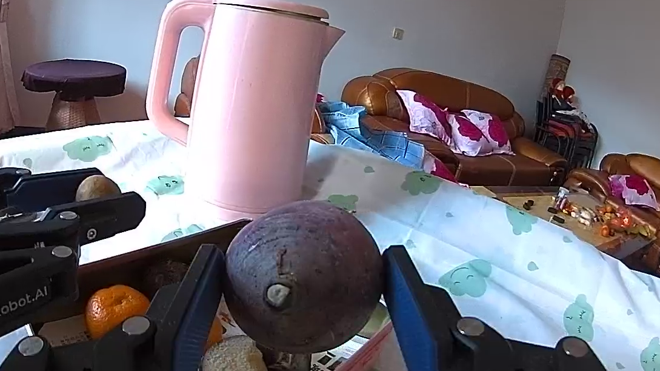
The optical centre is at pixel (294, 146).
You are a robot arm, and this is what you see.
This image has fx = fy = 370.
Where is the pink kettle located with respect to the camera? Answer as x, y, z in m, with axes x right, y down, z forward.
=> (-0.034, -0.099, 0.336)
